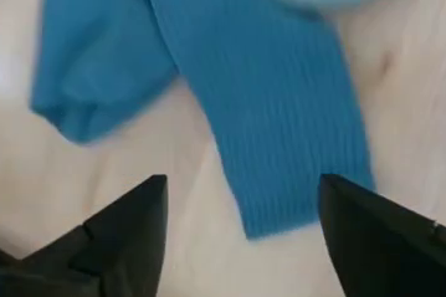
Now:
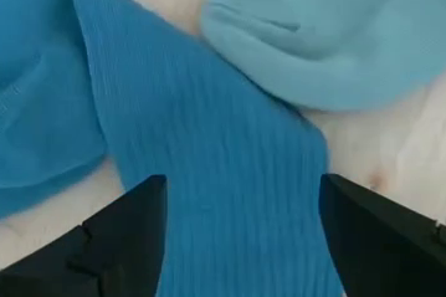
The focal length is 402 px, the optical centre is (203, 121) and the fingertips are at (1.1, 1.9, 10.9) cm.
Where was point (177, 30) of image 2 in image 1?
out of view
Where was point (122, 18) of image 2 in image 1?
out of view
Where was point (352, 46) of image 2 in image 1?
out of view
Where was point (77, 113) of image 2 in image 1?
[150, 43]
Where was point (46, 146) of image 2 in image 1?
[133, 70]
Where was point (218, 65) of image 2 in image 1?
out of view
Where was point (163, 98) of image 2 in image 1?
[208, 22]
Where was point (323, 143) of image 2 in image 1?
[335, 36]
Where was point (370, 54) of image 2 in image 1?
out of view
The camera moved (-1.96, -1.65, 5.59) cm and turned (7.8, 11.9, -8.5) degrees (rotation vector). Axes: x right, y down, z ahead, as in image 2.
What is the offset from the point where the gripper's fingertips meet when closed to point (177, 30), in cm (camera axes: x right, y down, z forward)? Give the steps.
In image 1: out of view, so can't triangulate
Depth by eye: about 15.2 cm
Right of the camera = (x - centre x) * depth / focal length = (177 - 203) * 15.2 / 402 = -1.0 cm
Down from the camera = (y - centre y) * depth / focal length = (30 - 121) * 15.2 / 402 = -3.4 cm
From the fingertips = (right, down, depth) - fingertips = (-1.0, -3.4, 15.2) - (1.1, 1.9, 10.9) = (-2.1, -5.3, 4.3) cm
Would closing now pinch that exact spot? no
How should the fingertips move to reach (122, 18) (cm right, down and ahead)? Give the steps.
In image 1: out of view, so can't triangulate
Depth by eye: about 15.1 cm
Right of the camera = (x - centre x) * depth / focal length = (122 - 203) * 15.1 / 402 = -3.0 cm
Down from the camera = (y - centre y) * depth / focal length = (18 - 121) * 15.1 / 402 = -3.9 cm
From the fingertips = (right, down, depth) - fingertips = (-3.0, -3.9, 15.1) - (1.1, 1.9, 10.9) = (-4.1, -5.8, 4.2) cm
Would closing now pinch that exact spot? no
